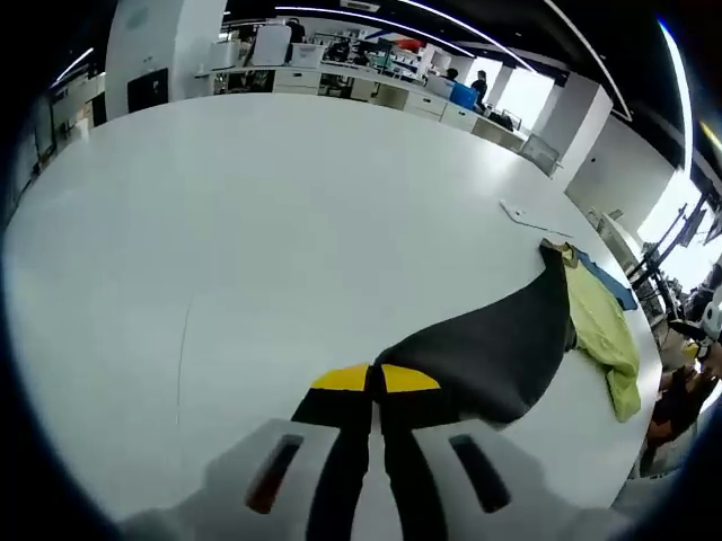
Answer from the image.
[request] Please tell me the depth of the point at 287,218 as seen from the camera. Tell me briefly.
[reply] Its depth is about 0.223 m.
[request] the depth at the point at 575,259? Tell me briefly.
[reply] 0.354 m.
[request] From where this photo was taken, how far away is the point at 207,395? Tell me briefly.
[reply] Around 0.105 m.
[request] depth of the point at 520,207
Tell me briefly.
[reply] About 0.419 m.
[request] Does the point at 183,255 appear deeper in the image than the point at 343,140? Return a boolean.
[reply] False
